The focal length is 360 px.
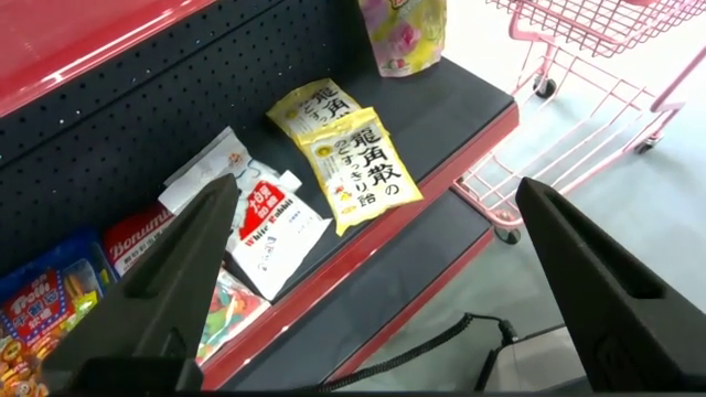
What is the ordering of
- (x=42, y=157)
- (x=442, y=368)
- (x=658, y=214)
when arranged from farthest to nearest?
(x=658, y=214) > (x=442, y=368) > (x=42, y=157)

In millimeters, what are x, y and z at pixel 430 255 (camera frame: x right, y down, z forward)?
(194, 124, 927)

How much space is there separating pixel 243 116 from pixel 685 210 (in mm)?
1206

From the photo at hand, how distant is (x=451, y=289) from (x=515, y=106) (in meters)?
0.530

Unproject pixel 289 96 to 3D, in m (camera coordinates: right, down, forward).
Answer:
(-0.116, -0.197, 0.649)

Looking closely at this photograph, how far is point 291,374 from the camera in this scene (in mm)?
825

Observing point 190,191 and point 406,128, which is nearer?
point 190,191

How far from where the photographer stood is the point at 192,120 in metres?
0.564

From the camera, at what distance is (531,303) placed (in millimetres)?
947

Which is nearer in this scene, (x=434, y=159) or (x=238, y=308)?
(x=238, y=308)

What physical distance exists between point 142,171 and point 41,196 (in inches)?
5.02

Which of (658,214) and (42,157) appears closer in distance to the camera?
(42,157)

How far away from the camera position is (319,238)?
51.5 cm

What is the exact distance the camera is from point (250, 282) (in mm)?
490

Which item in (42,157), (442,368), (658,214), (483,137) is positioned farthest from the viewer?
(658,214)

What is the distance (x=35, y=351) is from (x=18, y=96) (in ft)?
1.528

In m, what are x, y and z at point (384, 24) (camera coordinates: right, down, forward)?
(0.049, -0.301, 0.598)

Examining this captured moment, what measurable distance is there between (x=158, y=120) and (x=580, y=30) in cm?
61.6

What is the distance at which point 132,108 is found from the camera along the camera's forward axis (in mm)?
494

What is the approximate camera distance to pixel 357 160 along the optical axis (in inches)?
21.75

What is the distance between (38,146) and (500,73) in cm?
123.9

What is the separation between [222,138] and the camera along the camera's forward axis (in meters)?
0.608

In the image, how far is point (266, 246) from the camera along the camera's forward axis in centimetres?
49.4
